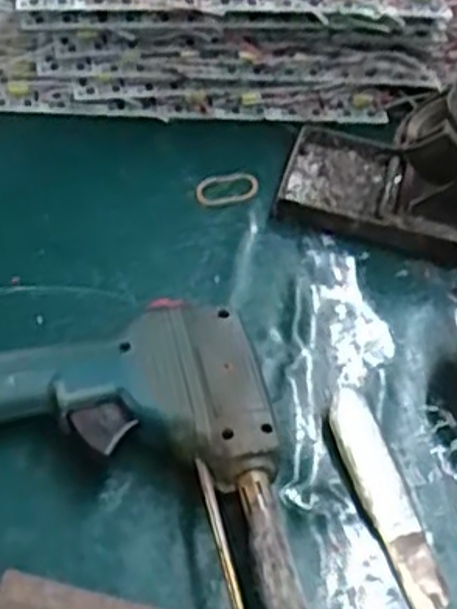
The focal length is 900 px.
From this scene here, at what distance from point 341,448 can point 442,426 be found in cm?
5.3

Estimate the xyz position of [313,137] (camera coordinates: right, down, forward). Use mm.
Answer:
(48, -94, 504)

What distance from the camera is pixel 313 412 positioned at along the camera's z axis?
39.3 cm

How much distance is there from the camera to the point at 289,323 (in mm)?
429

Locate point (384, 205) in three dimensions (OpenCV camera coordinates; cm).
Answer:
(8.4, -5.3, 48.2)

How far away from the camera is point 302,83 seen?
522mm

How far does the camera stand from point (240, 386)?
1.199 feet

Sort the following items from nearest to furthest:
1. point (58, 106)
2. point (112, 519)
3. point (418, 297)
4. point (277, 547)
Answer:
point (277, 547)
point (112, 519)
point (418, 297)
point (58, 106)

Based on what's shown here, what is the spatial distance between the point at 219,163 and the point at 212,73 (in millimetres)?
61

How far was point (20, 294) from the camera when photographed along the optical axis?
418 millimetres

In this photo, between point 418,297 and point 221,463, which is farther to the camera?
point 418,297

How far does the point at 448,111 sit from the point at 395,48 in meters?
0.09

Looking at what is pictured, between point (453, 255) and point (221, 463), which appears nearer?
point (221, 463)

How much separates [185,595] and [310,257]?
189mm

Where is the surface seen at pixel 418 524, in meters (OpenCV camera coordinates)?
(0.077, 0.089, 0.365)

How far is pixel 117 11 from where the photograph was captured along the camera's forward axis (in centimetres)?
47.7

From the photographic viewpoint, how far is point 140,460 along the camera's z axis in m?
0.37

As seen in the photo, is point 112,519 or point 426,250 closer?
point 112,519

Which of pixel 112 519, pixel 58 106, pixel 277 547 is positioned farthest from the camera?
pixel 58 106

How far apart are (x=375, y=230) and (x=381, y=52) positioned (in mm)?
122

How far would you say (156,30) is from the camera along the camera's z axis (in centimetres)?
48.7

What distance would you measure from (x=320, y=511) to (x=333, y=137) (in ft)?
0.76

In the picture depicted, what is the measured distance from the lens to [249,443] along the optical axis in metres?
0.35
